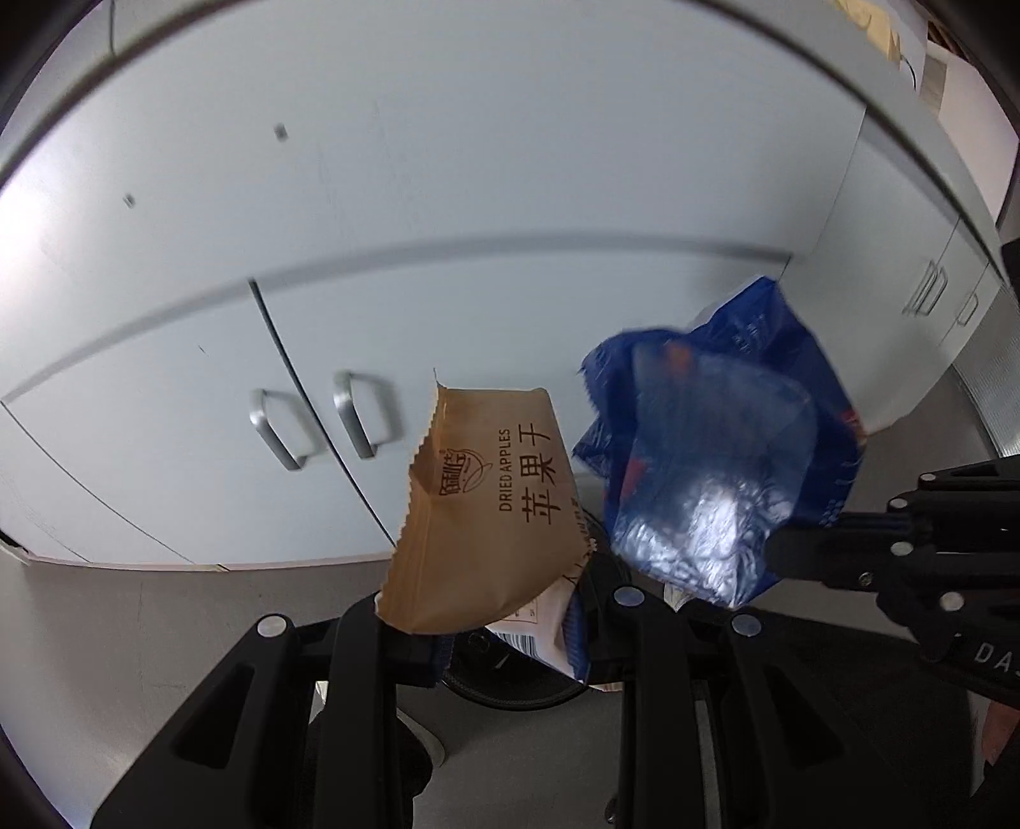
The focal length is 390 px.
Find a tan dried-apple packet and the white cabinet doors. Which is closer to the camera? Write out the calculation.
Tan dried-apple packet: pixel (485, 511), depth ≈ 8.3 cm
White cabinet doors: pixel (192, 415), depth ≈ 25.4 cm
Depths: 8.3 < 25.4
Closer to the camera: tan dried-apple packet
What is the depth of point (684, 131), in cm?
15.3
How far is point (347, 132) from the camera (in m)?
0.130
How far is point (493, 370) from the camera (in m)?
0.306
